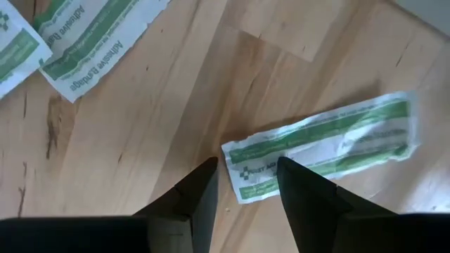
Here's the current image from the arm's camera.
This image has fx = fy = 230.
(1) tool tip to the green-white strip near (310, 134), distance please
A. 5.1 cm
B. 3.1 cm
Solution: B. 3.1 cm
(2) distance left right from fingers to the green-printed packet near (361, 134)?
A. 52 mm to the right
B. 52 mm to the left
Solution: A. 52 mm to the right
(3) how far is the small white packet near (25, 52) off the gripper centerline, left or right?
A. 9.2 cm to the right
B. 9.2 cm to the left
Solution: B. 9.2 cm to the left
